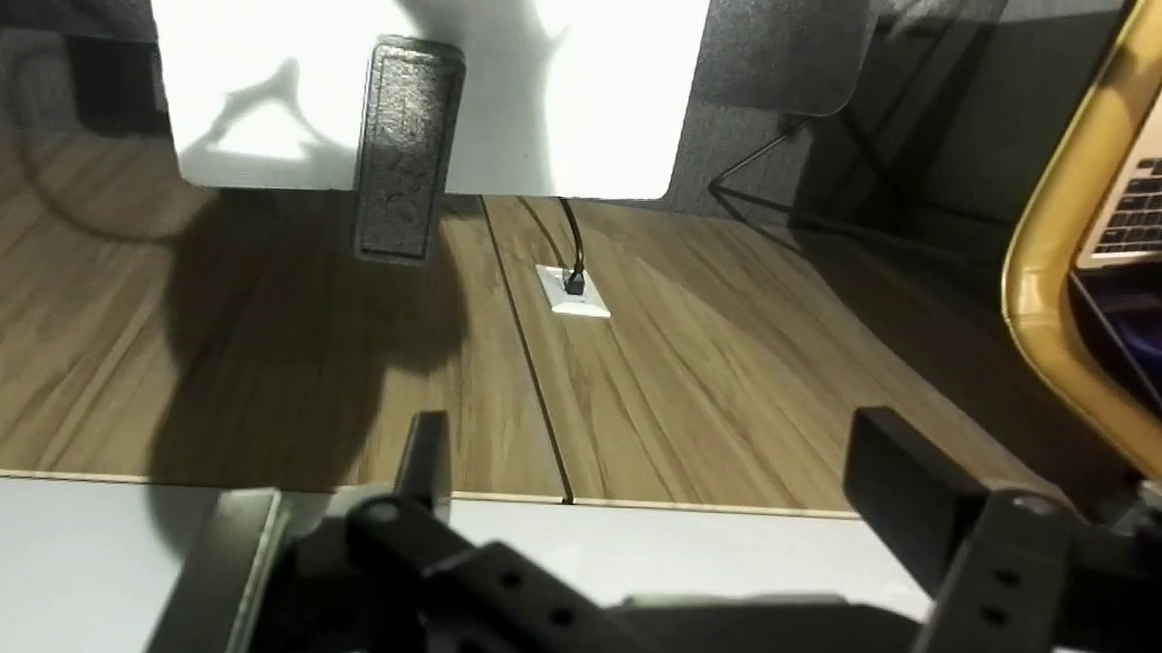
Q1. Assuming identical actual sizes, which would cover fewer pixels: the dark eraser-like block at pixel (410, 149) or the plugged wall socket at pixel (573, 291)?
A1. the plugged wall socket

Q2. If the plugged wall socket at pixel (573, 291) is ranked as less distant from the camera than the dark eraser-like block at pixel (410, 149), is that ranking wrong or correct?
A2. wrong

